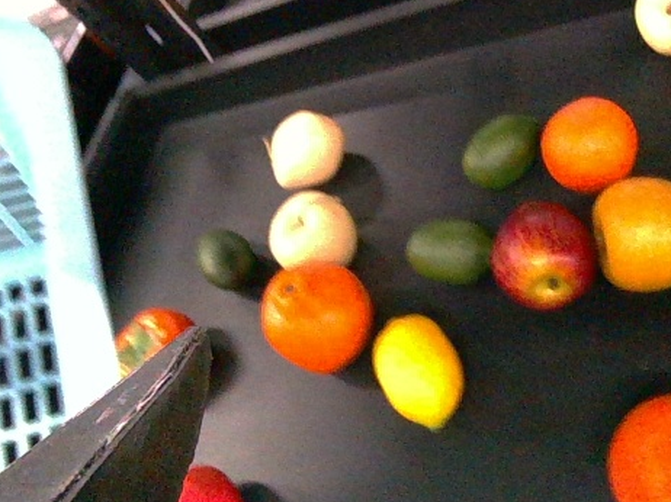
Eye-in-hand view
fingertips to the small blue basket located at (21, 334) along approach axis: 21 cm
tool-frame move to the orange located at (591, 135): 16 cm to the right; 11 cm down; 38 cm forward
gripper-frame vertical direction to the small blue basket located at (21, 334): down
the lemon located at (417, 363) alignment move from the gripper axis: 1 cm to the right; 25 cm down
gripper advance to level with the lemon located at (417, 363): 25 cm
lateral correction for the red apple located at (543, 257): right
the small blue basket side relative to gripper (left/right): left
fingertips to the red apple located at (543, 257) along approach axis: 29 cm
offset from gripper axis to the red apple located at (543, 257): 11 cm to the right; 17 cm down
